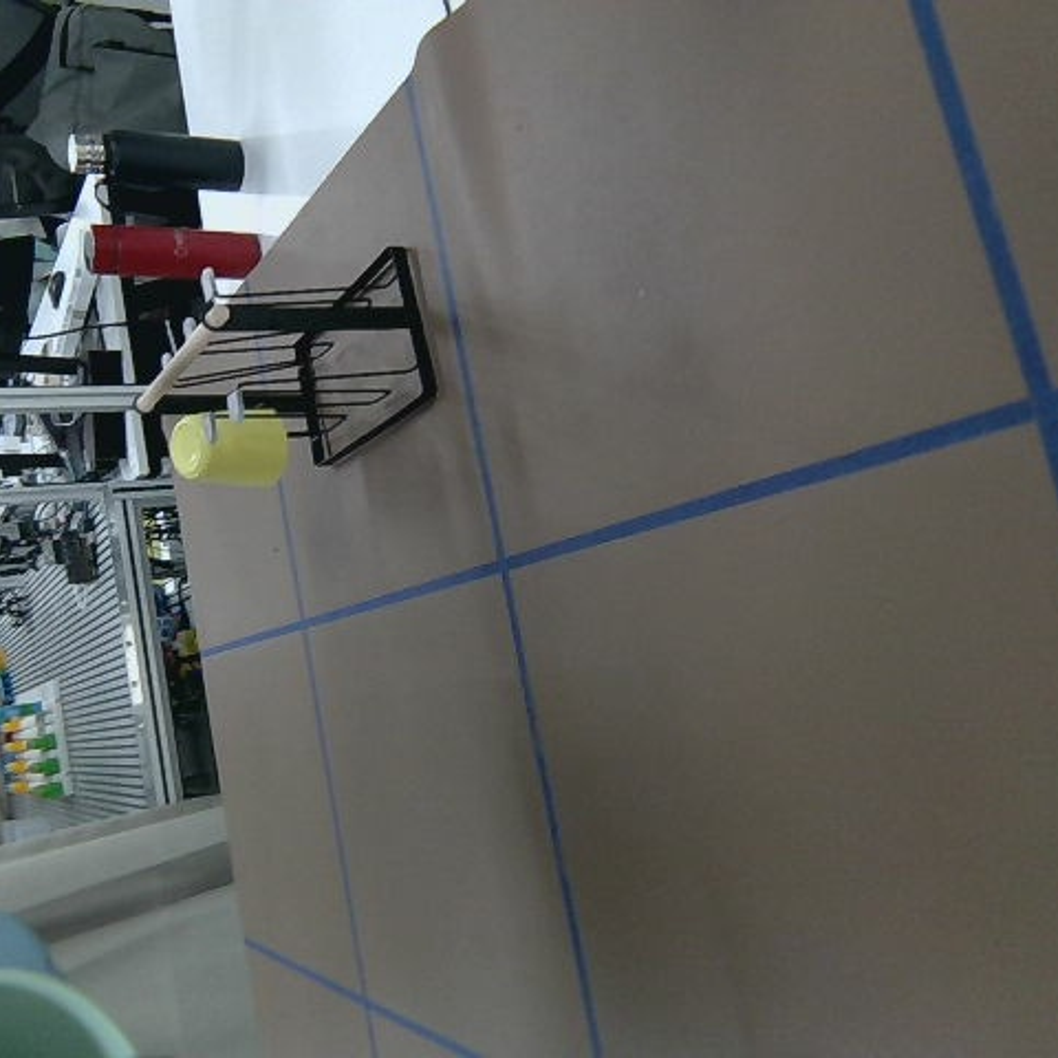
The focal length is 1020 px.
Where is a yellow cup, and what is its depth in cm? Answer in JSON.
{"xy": [217, 450], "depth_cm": 87.5}
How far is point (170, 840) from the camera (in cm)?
187.4
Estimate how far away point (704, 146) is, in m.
0.549
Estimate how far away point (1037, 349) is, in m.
0.405
